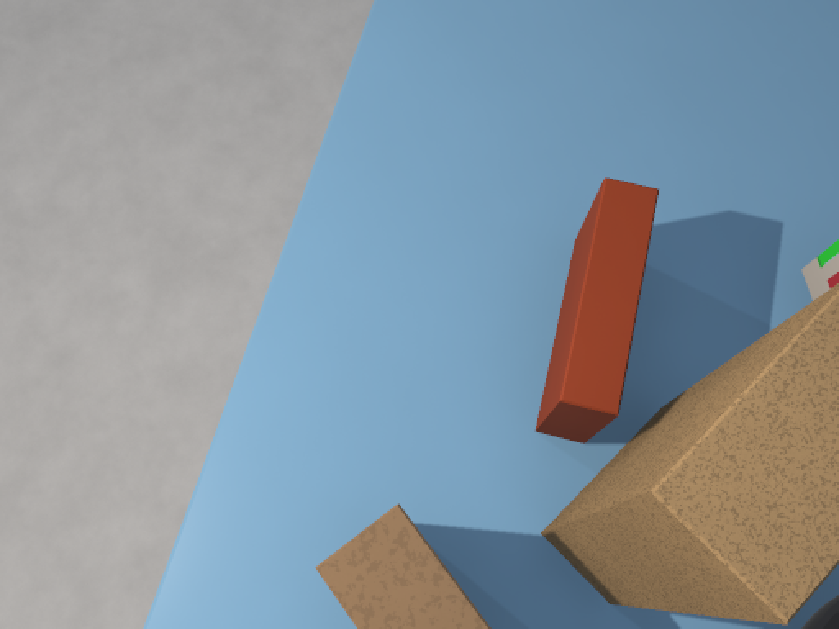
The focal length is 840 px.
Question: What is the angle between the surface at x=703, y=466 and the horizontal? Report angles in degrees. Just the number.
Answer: 0

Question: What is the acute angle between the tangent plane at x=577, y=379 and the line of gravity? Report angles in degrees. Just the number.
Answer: 90

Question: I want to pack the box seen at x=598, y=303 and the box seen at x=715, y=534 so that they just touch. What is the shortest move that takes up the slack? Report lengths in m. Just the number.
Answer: 0.013

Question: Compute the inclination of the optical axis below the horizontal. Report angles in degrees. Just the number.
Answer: 72

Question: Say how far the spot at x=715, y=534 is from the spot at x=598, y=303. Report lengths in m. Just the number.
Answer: 0.145

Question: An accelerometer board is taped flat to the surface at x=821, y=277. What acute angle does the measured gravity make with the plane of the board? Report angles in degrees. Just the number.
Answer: 0

